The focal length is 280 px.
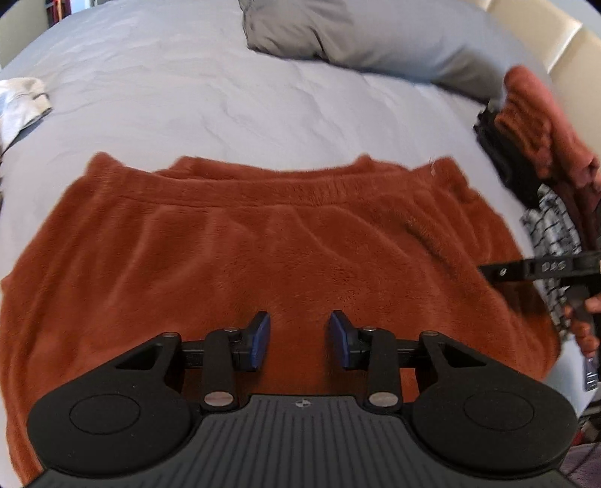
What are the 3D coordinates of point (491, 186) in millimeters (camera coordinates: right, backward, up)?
(301, -365, 103)

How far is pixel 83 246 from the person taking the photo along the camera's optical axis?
0.445 feet

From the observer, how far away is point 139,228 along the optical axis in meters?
0.15

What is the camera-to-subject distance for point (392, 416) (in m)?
0.05

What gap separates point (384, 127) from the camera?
35.7 centimetres

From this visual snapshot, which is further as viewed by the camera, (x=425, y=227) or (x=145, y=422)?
(x=425, y=227)

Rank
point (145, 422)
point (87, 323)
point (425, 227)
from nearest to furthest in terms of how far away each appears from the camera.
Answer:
point (145, 422) → point (87, 323) → point (425, 227)

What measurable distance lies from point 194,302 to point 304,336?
0.197 ft

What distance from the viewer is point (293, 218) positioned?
17.7 centimetres

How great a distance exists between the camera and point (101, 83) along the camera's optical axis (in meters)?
0.30

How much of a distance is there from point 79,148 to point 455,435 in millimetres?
386

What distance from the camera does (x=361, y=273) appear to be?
0.17m

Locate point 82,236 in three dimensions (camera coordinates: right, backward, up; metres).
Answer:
(-0.140, -0.138, 0.009)

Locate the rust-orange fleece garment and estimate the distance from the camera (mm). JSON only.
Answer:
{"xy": [263, 255], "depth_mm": 159}

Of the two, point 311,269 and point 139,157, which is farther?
point 139,157

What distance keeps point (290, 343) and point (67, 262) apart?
0.14 metres

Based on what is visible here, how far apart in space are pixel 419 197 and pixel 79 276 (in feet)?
0.84

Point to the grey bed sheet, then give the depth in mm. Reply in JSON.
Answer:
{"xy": [225, 94], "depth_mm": 323}

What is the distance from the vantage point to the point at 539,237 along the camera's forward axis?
0.31 meters
